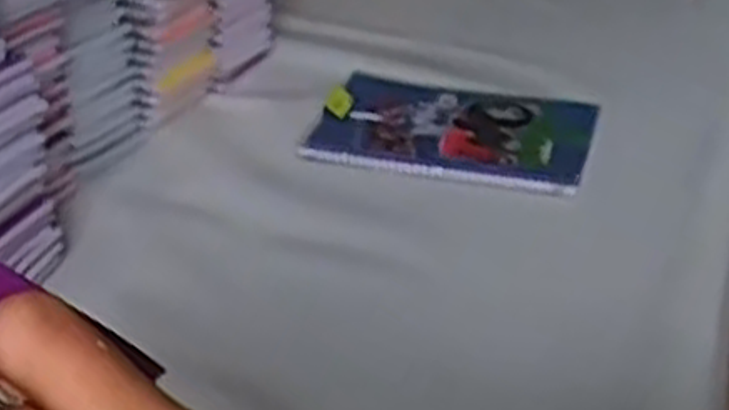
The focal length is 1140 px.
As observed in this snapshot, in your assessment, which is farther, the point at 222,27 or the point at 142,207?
the point at 222,27

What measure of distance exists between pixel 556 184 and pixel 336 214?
0.168 metres

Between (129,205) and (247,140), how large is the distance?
0.129m

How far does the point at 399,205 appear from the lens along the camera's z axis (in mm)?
826

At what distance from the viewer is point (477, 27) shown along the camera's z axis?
118.5 centimetres

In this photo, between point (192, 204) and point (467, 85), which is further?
point (467, 85)

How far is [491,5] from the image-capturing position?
48.35 inches

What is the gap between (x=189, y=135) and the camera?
0.955m

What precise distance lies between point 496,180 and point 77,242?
1.019ft

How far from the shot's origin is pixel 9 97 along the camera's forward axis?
65.6cm

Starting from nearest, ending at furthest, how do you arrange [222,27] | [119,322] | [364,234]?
1. [119,322]
2. [364,234]
3. [222,27]

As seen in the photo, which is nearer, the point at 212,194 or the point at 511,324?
the point at 511,324

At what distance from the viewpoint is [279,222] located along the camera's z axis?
2.615ft

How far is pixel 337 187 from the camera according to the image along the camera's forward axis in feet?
2.777

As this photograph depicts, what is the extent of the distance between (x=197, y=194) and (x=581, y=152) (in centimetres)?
29.8

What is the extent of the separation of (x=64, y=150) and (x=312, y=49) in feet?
1.122

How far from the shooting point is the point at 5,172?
67.5cm

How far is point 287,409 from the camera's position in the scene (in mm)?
615

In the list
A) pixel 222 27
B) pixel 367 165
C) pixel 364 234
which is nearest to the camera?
pixel 364 234

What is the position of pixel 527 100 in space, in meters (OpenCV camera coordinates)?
(0.141, -0.090, 0.988)

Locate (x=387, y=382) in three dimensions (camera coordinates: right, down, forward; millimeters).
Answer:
(13, 101, 647)

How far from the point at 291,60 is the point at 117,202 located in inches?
12.03

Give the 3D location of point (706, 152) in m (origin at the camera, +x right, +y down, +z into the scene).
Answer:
(0.334, -0.051, 1.120)
